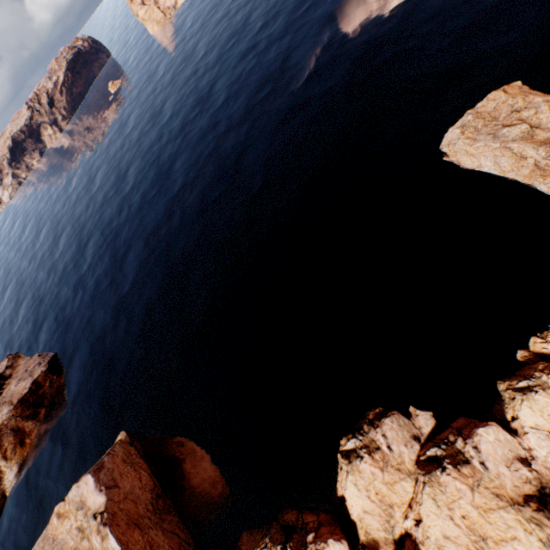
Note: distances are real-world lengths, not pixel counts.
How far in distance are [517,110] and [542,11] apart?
12.6 m

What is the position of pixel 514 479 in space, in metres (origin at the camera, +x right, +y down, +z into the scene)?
(12.57, 10.77, 14.45)

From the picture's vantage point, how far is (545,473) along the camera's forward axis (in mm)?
14133

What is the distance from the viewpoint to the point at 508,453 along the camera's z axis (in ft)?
49.8

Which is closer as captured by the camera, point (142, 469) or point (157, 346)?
point (142, 469)

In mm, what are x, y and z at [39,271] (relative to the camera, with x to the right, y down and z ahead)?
(-63461, -812, 74250)

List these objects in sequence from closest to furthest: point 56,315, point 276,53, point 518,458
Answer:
point 518,458, point 276,53, point 56,315

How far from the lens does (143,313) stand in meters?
41.9

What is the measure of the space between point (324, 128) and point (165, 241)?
3019cm

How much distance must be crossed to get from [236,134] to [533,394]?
4895cm

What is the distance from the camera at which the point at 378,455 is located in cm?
1852

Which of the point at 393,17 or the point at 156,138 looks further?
the point at 156,138

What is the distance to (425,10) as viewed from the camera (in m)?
34.3

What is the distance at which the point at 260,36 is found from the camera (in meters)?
56.6

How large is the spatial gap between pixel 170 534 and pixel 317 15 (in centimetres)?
7345

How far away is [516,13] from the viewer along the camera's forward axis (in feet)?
90.1

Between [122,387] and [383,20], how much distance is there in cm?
6217

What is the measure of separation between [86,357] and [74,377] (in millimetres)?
3680

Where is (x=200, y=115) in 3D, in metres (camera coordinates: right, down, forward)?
(-15.58, -33.40, 57.62)

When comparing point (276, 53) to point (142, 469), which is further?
point (276, 53)

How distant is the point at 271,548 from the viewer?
18.1 meters

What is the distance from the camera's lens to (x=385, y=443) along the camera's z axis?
18828 millimetres

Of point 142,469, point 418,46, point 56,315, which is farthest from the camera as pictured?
point 56,315
